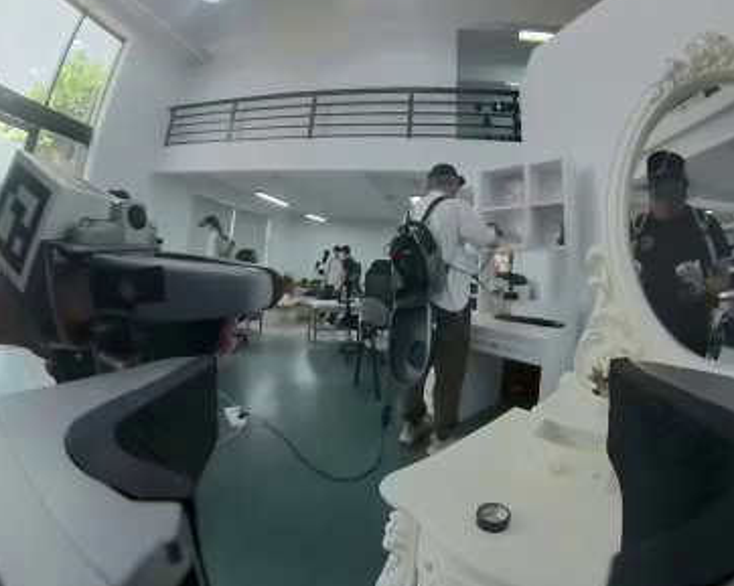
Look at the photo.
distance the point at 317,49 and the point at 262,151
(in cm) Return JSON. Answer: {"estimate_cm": 183}
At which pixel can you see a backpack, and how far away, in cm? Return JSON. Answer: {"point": [432, 280], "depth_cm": 173}
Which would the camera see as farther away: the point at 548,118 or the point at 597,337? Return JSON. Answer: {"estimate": "point at 548,118"}
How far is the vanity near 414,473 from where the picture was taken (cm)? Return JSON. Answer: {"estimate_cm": 54}
